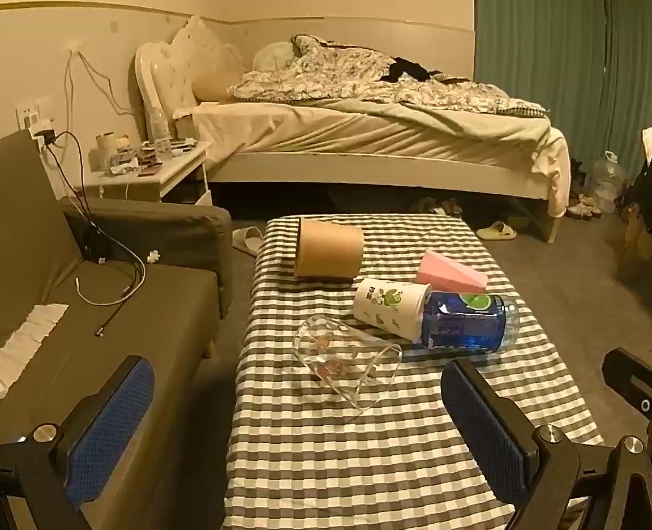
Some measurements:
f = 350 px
The surface at <241, 227> has a depth from the camera of 6 feet.
The camera's distance to the surface at <208, 48> comes out to 6 feet.
The camera is separated from the surface at <540, 142> by 4 feet.
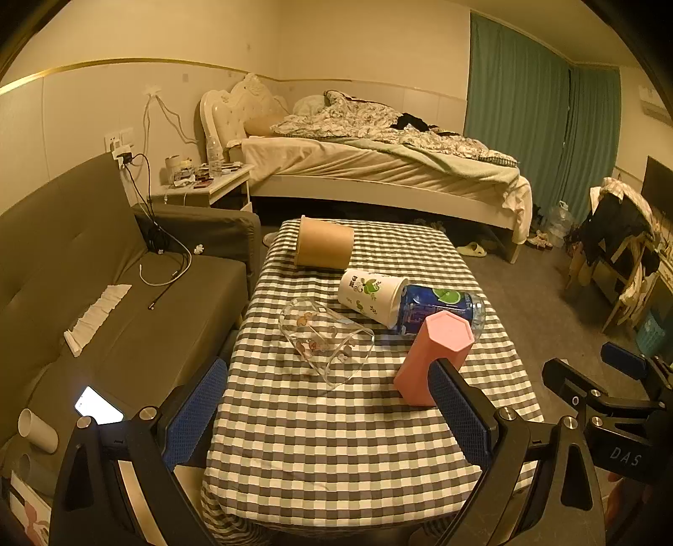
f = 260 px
The surface at <449, 116> has a depth from the camera of 7 feet.
The camera's distance to the surface at <266, 176> comes out to 5 feet.
The camera is separated from the surface at <188, 201> by 3 feet.
